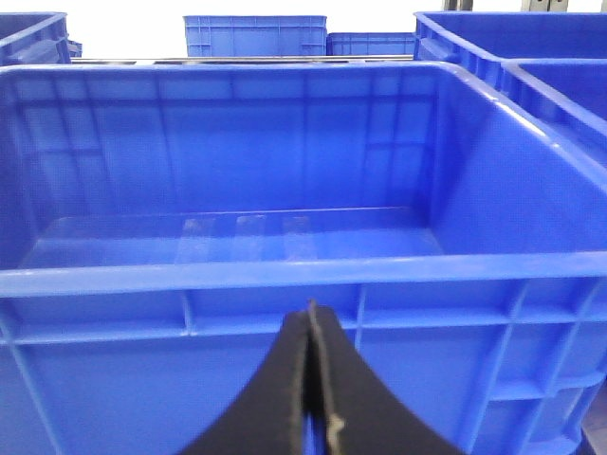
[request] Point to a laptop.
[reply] No laptop in view, so I can't say.
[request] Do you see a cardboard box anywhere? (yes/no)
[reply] No
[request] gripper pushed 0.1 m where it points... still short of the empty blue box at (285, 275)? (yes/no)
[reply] No
